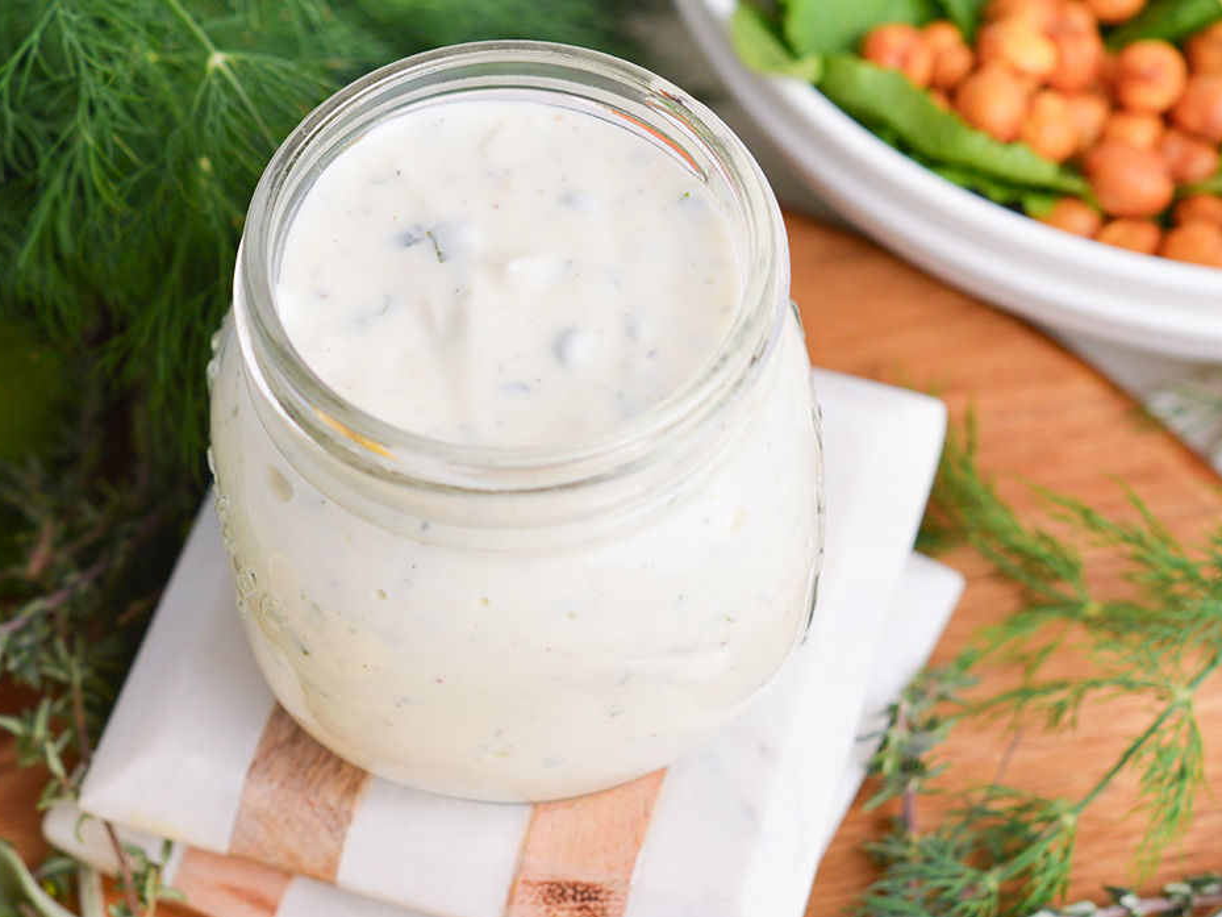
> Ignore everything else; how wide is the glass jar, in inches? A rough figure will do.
4 in.
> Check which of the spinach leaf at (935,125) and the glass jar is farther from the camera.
The spinach leaf.
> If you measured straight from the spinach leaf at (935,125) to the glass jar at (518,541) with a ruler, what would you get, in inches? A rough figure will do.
7 in.
